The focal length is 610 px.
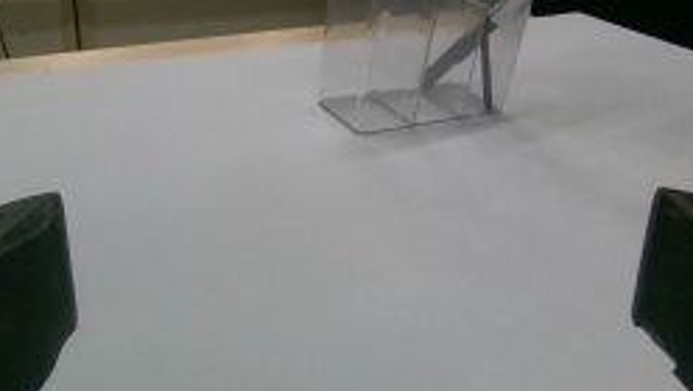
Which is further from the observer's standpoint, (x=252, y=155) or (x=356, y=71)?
(x=356, y=71)

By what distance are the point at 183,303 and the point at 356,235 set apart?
0.303ft

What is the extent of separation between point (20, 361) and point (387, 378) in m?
0.17

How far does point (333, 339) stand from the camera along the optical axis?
236 millimetres

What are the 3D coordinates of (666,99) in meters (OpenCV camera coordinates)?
(0.255, -0.078, 0.507)

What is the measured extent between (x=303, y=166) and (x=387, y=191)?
0.05 metres

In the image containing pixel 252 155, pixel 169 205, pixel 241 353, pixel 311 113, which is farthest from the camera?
pixel 311 113

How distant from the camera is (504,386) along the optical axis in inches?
8.95

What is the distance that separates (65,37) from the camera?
1438mm

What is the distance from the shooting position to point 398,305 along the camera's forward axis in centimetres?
25.7

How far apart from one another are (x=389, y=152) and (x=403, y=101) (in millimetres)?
39

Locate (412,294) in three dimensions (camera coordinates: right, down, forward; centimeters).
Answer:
(2.7, 4.2, 26.4)

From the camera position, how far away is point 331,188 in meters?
0.33

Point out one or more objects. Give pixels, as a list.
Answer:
- clear organizer (420, 37)

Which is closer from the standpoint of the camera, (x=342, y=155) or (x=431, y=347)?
(x=431, y=347)

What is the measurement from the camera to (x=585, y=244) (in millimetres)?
316

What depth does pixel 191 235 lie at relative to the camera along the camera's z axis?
0.28 m

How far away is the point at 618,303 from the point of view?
278 mm
